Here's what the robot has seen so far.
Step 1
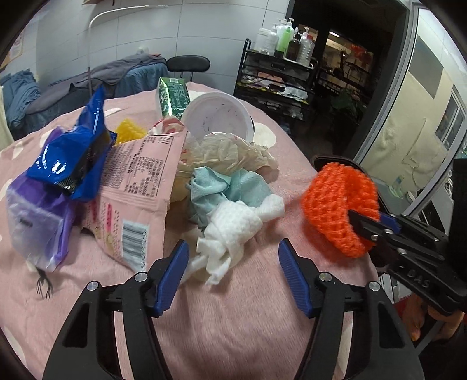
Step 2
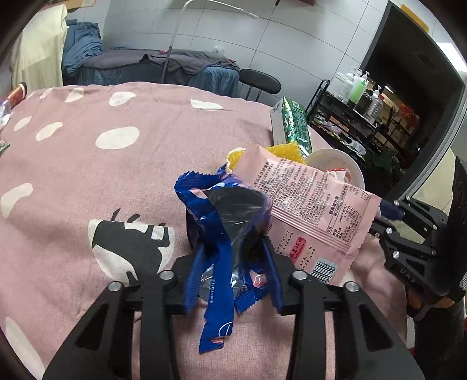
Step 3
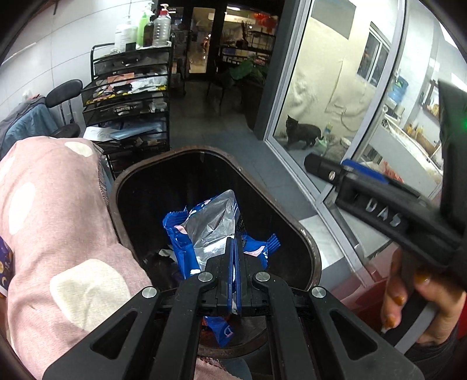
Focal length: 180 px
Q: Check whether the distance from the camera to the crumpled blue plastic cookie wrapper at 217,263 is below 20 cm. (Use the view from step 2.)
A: yes
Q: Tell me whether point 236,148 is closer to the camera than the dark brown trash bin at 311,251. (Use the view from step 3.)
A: no
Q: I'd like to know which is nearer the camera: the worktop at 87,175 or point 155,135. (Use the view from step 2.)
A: the worktop at 87,175
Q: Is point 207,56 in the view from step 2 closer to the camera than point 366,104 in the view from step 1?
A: yes
